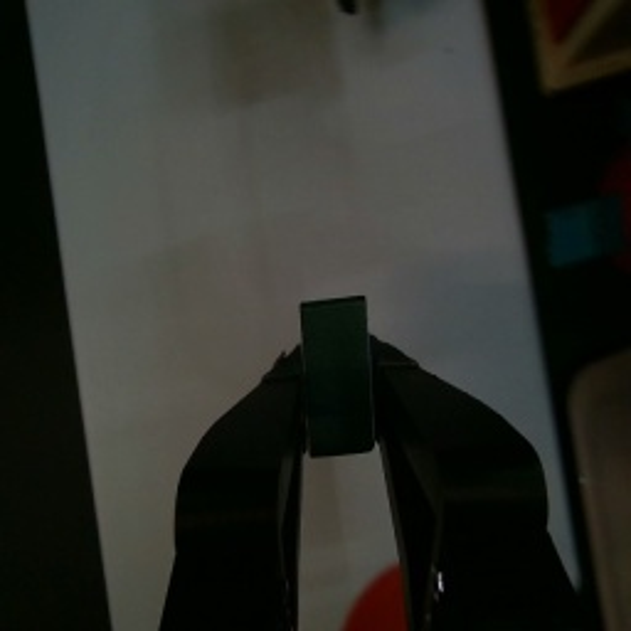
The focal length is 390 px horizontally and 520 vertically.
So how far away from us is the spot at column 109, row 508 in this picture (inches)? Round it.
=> approx. 9 inches
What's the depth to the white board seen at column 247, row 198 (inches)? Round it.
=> approx. 9 inches
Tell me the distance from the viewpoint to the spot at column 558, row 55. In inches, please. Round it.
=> approx. 8 inches
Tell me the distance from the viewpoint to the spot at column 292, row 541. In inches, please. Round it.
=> approx. 4 inches
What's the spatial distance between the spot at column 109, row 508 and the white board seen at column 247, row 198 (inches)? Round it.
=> approx. 6 inches
